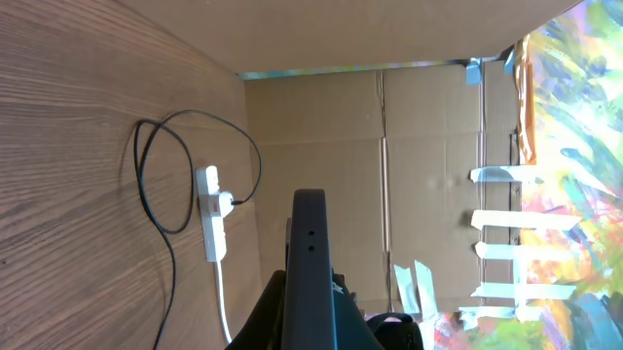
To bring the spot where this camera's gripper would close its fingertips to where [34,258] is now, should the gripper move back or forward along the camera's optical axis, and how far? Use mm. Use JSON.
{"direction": "forward", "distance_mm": 208}

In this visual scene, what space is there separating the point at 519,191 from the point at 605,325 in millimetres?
529

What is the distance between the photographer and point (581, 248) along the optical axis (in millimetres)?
999

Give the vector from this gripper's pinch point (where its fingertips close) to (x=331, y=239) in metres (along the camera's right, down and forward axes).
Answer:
(0.064, 0.178, 0.953)

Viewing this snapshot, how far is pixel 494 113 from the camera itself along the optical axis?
0.967m

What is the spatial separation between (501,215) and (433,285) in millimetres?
314

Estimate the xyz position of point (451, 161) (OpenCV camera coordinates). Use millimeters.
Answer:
(436, -43, 992)

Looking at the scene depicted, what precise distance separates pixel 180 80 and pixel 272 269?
27.66 inches

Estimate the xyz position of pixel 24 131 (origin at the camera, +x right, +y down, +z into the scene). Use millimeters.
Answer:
(-276, -42, 301)

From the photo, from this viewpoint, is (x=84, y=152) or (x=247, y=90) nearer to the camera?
(x=84, y=152)

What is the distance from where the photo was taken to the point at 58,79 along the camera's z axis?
1.121ft

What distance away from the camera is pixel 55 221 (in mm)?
328

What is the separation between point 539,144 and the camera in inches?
38.26

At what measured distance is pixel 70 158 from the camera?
35.0cm

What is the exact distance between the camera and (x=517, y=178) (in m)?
0.983

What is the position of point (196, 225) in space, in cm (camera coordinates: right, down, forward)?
(-23.5, 10.0, 63.8)

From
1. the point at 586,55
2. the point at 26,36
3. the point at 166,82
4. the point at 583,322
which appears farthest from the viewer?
the point at 583,322

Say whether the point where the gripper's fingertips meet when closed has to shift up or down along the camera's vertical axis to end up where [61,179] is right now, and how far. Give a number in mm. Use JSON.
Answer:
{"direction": "up", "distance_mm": 30}

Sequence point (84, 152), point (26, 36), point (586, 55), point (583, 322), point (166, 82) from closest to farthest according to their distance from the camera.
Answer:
1. point (26, 36)
2. point (84, 152)
3. point (166, 82)
4. point (586, 55)
5. point (583, 322)

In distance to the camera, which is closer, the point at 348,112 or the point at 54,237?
the point at 54,237

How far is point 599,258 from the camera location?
1000 mm

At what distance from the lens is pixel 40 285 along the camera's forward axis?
1.009 ft

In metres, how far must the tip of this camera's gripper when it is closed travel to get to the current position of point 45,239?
0.347

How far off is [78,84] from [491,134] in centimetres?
102.8

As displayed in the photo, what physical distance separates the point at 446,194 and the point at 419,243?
18.0 cm

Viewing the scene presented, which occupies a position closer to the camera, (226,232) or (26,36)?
(26,36)

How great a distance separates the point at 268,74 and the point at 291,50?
0.275 metres
